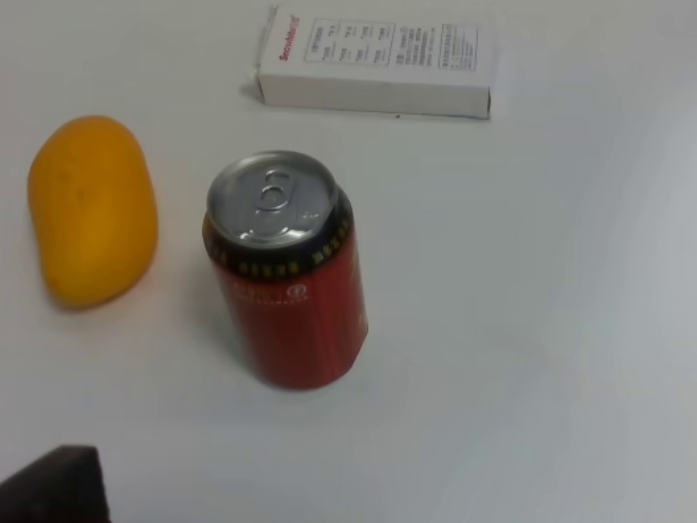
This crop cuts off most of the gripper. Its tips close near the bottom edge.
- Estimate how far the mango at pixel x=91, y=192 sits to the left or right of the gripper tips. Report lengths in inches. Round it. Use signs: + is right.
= -7
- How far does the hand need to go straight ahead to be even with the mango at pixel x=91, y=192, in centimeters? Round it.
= 32
